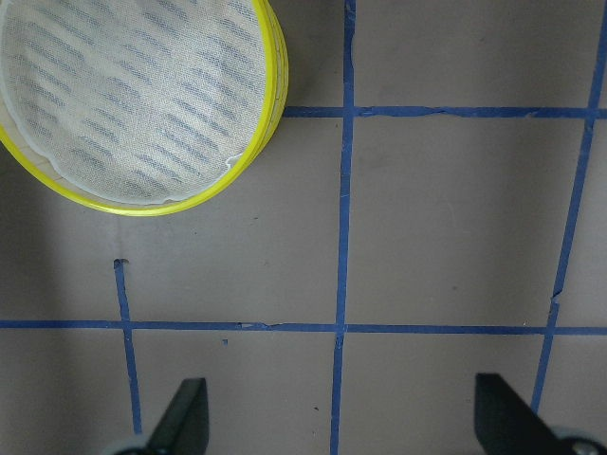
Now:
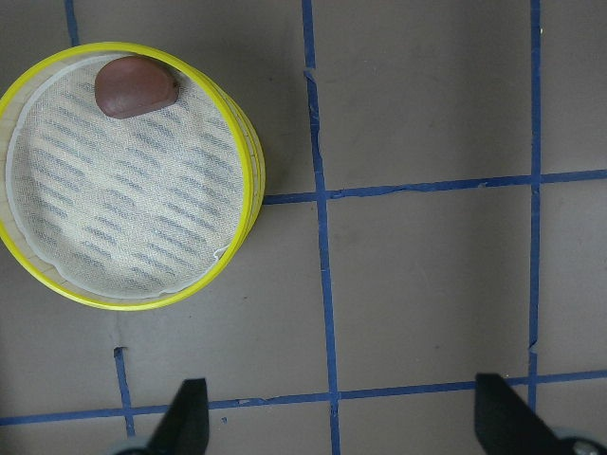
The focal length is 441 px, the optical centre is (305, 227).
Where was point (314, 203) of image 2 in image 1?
[340, 119]
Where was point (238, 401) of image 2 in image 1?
[241, 324]
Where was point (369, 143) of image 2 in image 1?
[409, 54]
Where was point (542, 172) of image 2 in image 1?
[600, 105]
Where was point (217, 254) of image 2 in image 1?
[230, 162]
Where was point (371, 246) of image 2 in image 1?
[397, 174]
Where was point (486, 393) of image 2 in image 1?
on the gripper
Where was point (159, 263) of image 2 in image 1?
[165, 168]
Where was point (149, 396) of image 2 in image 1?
[149, 311]
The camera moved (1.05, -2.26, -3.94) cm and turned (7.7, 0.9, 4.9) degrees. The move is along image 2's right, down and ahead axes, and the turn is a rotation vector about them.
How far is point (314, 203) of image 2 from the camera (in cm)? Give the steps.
In image 1: (340, 119)
Lens distortion: small
With the camera's turn undone = (340, 119) rotated by (-7.7, -0.9, -4.9) degrees = (326, 178)
Shift in y = 178 - 203 = -25 px
Pixels from centre = 178 - 227 = -49 px
Depth = (focal length × move down - pixels from centre × move ahead) / shift = (441 × (-2.26) - (-49) × (-3.94)) / (-25) = (-996.66 - 193.06) / (-25) = -1189.72 / (-25) = 47.6 cm
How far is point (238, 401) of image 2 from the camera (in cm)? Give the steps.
In image 1: (241, 324)
Lens distortion: small
With the camera's turn undone = (241, 324) rotated by (-7.7, -0.9, -4.9) degrees = (243, 394)
Shift in y = 394 - 401 = -7 px, too small to triangulate
Estimated depth ≈ 51.8 cm
